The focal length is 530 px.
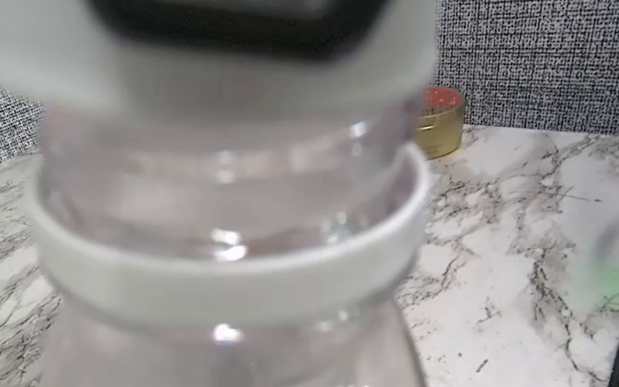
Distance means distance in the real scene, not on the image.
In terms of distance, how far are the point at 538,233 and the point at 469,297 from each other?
0.094 m

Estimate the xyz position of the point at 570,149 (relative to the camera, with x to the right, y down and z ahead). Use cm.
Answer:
(23.6, -3.3, 53.8)

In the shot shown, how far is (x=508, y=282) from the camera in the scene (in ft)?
1.196

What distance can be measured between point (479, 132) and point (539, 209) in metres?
0.163

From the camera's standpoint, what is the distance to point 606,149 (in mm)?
530

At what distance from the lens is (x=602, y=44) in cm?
58.3

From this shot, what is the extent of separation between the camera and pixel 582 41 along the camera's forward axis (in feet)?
1.937

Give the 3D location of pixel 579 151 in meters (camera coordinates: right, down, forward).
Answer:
(0.242, -0.030, 0.531)

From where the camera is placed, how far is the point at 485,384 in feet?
0.938

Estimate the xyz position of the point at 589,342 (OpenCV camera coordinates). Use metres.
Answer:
(0.155, 0.081, 0.312)

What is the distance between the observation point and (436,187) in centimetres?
48.5

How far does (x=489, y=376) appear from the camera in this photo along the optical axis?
292mm

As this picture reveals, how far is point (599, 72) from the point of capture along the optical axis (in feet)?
1.948

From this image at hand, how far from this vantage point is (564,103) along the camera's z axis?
61.8cm
